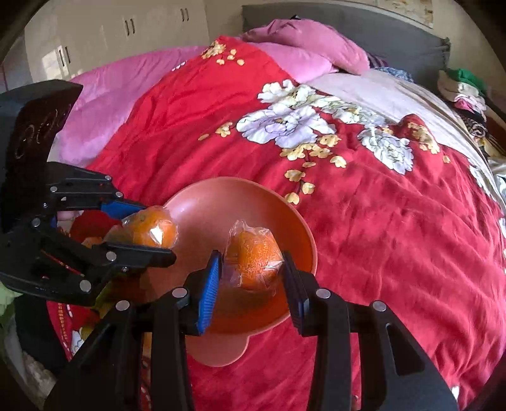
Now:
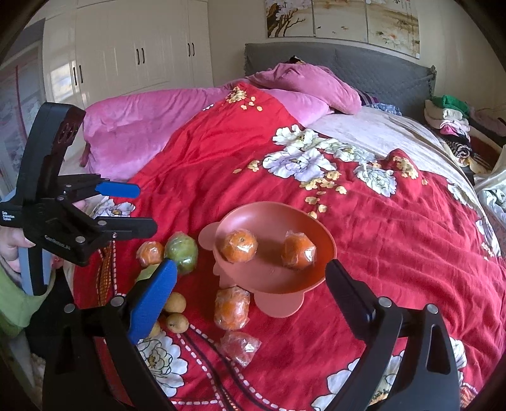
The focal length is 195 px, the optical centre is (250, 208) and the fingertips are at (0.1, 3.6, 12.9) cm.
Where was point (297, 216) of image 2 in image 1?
[265, 199]
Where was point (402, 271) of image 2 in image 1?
[413, 298]
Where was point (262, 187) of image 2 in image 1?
[230, 157]
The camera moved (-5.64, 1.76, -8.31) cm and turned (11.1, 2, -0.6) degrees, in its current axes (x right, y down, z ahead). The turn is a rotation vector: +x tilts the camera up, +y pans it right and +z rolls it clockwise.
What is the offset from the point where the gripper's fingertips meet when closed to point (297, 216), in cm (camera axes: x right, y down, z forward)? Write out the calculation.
Same point in image 1: (265, 199)
Lens distortion: small
Corrected for the turn = (265, 199) rotated by (-11.1, -2, 0.6) degrees = (258, 237)
Parallax in x = 258 - 297 = -39 px
Pixels from centre = 258 - 250 = 8 px
Depth = (focal length × move right - pixels from centre × move ahead) / parallax = (195 × (-5.64) - 8 × (-8.31)) / (-39) = (-1099.8 - (-66.48)) / (-39) = -1033.32 / (-39) = 26.5 cm
Right of the camera = (x - centre x) × depth / focal length = (297 - 250) × 26.5 / 195 = 6.4 cm
Down from the camera = (y - centre y) × depth / focal length = (216 - 208) × 26.5 / 195 = 1.1 cm
Offset = (right, down, depth) - fingertips = (6.4, 1.1, 26.5) - (0.1, 3.6, 12.9) = (6.3, -2.5, 13.6) cm
Between the fingers? no
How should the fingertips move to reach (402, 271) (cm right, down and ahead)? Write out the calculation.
Same point in image 1: (413, 298)
Lens distortion: too large to triangulate
Depth by eye ≈ 17.9 cm
Right of the camera ≈ 19.0 cm
Down from the camera ≈ 7.9 cm
Offset = (right, down, depth) - fingertips = (19.0, 7.9, 17.9) - (0.1, 3.6, 12.9) = (18.9, 4.3, 5.0) cm
Between the fingers? no
